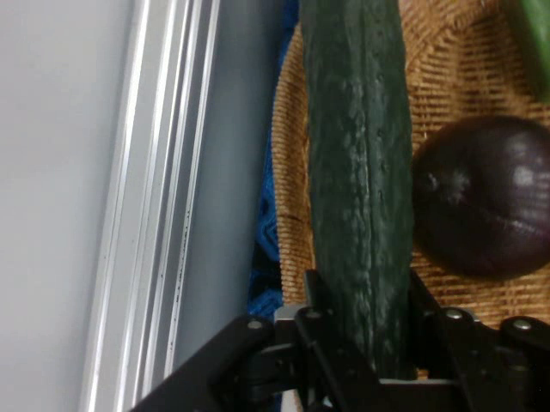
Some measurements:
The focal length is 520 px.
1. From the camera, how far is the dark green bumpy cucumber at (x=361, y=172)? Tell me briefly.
Roughly 15.4cm from the viewpoint.
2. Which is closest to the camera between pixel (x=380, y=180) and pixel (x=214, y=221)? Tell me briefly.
Pixel (x=380, y=180).
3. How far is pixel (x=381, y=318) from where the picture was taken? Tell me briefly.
Close to 15.1cm.
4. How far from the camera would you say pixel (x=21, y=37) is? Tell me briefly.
Depth: 40.8cm.
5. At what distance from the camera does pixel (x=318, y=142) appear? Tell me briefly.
It's 16.2cm away.
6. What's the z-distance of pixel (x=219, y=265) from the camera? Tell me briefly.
About 60.1cm from the camera.
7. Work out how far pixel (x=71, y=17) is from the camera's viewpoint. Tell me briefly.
Approximately 43.8cm.
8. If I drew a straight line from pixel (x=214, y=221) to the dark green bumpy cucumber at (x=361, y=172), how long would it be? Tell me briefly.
The distance is about 44.3cm.
